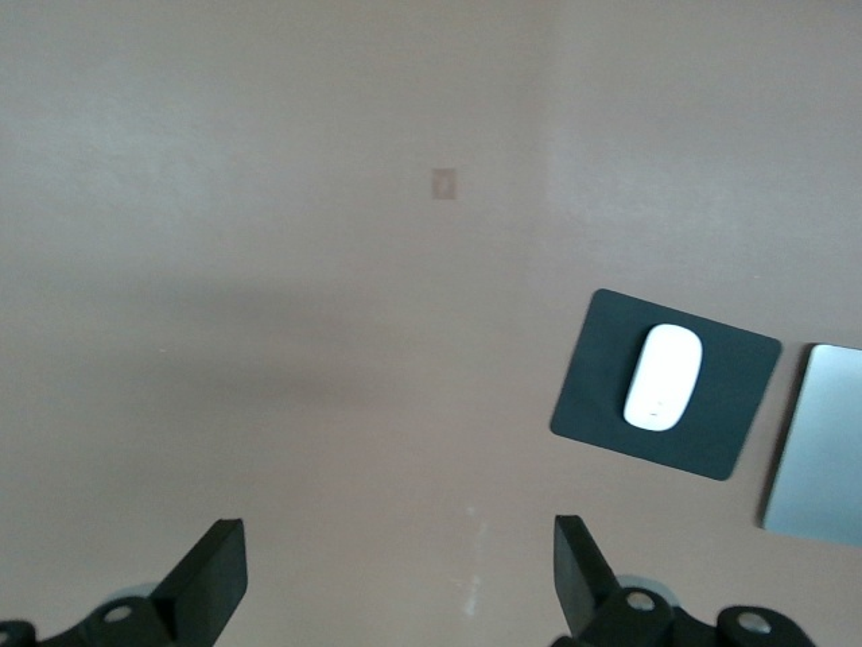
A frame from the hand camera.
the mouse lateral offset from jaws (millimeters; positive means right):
+244
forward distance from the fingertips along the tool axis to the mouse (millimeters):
354
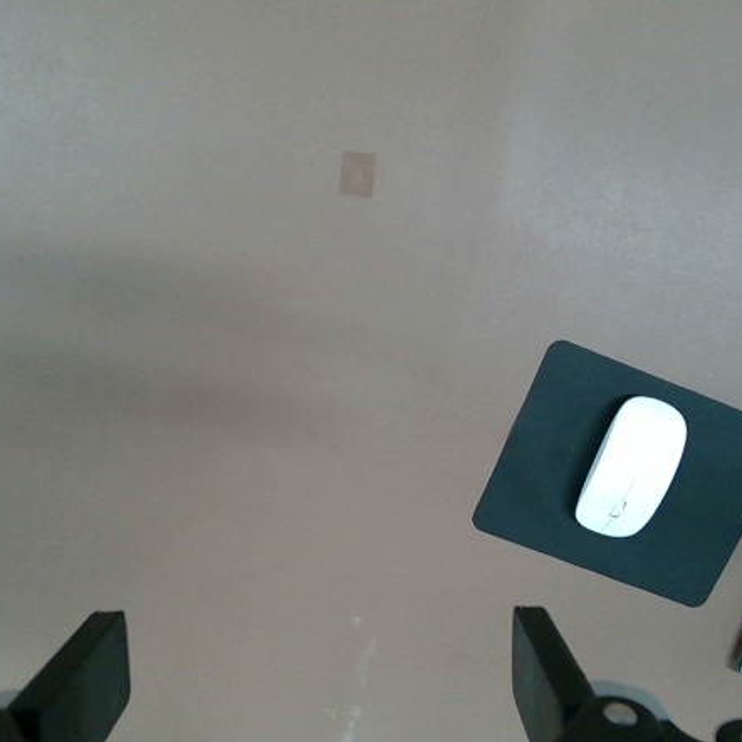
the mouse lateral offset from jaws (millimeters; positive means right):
+209
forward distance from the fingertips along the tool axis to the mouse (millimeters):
310
